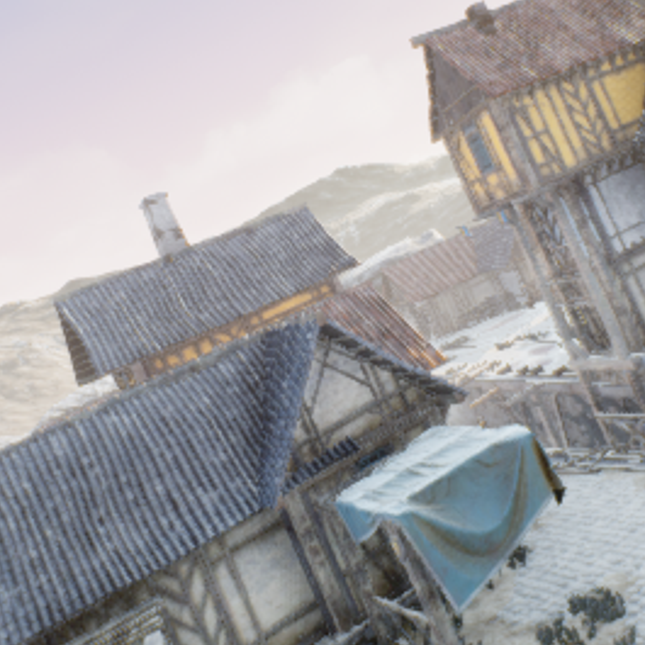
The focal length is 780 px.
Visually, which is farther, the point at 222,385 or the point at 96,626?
the point at 222,385

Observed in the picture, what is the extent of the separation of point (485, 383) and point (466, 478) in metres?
21.7

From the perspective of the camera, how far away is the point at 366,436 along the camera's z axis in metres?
17.2

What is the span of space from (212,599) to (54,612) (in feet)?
9.78

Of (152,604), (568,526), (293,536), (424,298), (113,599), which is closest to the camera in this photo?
(152,604)

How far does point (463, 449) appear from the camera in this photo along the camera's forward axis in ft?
49.6

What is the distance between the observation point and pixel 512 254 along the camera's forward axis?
2008 inches

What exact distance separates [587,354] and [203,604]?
1673 cm

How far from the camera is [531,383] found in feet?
102

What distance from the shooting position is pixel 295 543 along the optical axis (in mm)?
16338

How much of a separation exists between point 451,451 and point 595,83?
1438cm

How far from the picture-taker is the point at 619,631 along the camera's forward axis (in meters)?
13.0

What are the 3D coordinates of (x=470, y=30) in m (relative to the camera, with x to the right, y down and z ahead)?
(4.90, -9.67, 24.68)

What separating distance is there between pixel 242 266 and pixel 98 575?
15246mm

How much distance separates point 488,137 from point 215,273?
35.4 ft

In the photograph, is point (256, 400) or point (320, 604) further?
point (256, 400)

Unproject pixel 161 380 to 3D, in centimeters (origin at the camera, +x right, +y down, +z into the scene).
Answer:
(-360, 123, 1781)

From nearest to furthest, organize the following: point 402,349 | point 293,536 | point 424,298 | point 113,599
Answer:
1. point 113,599
2. point 293,536
3. point 402,349
4. point 424,298

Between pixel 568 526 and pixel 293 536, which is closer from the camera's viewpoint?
pixel 293 536

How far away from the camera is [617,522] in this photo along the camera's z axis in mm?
16612

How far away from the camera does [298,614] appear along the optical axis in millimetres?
16374

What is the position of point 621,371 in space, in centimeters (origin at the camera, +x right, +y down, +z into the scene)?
(947, 142, 2483)

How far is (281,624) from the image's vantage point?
16210mm
